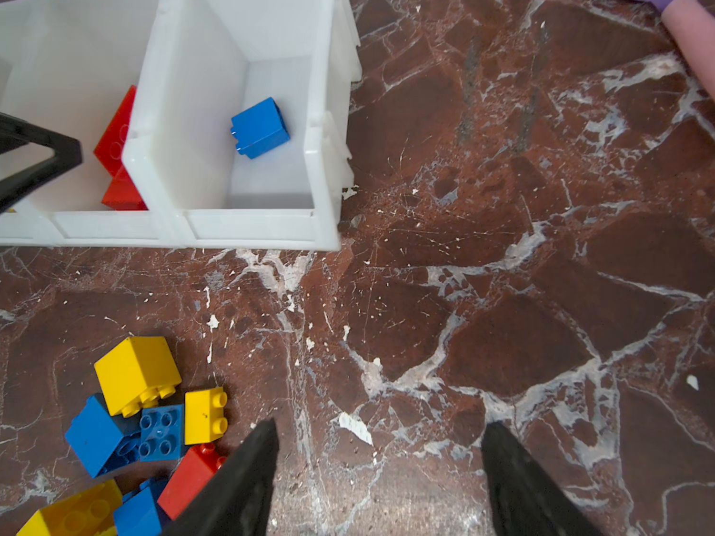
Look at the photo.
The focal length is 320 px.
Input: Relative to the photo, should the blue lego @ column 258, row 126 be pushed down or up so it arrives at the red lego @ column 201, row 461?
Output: Down
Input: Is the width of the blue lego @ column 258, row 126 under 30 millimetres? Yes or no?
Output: No
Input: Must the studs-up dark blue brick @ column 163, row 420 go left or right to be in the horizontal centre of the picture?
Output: Right
